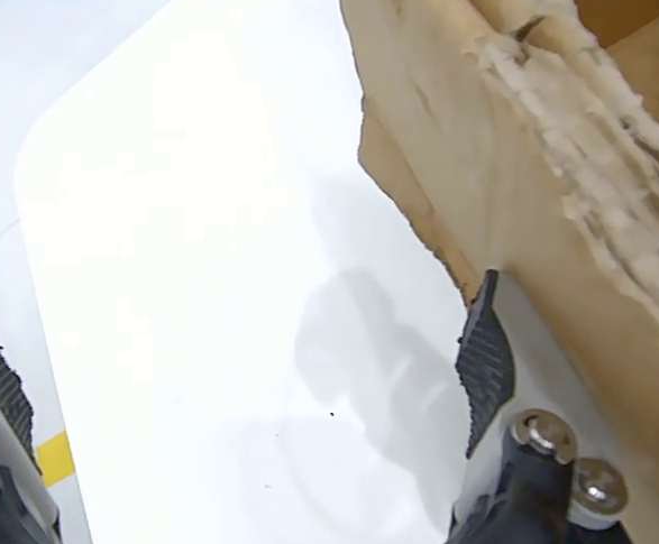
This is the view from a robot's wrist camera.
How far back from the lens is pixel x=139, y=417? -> Roughly 0.278 meters.
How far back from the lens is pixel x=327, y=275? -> Roughly 0.261 meters.
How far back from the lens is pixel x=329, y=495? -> Roughly 0.239 meters.
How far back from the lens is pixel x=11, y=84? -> Roughly 1.468 meters.
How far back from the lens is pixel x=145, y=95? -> Roughly 0.324 meters.
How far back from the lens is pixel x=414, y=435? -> Roughly 0.233 meters.
